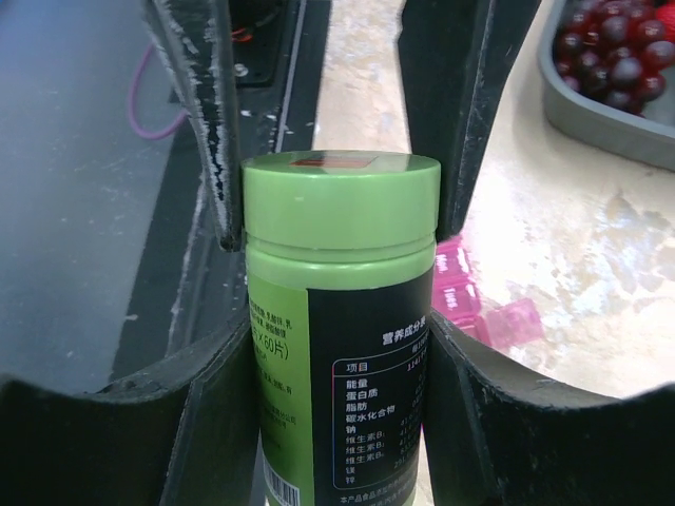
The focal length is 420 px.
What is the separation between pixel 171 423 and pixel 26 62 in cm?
64.6

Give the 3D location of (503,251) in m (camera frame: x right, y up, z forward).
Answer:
(0.129, 0.006, 0.339)

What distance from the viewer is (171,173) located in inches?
16.37

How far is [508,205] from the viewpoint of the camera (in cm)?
35.1

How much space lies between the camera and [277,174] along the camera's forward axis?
84 mm

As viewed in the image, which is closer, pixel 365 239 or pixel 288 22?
pixel 365 239

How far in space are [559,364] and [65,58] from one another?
63.0cm

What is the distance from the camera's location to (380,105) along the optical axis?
1.339ft

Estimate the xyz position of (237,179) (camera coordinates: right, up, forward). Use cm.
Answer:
(-2.4, 1.8, 9.3)

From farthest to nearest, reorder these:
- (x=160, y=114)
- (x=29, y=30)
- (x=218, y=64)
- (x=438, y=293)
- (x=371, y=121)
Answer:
(x=29, y=30) → (x=160, y=114) → (x=371, y=121) → (x=438, y=293) → (x=218, y=64)

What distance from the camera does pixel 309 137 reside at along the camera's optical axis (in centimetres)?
41.1

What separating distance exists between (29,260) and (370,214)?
0.459 metres

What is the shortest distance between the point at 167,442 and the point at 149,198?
0.398 metres

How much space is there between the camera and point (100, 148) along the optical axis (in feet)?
1.456

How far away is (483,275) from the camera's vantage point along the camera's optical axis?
1.100 ft

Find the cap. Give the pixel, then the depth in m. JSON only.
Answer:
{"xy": [341, 206], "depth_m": 0.082}

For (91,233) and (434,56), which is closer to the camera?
(434,56)

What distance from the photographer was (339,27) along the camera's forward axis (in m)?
0.452
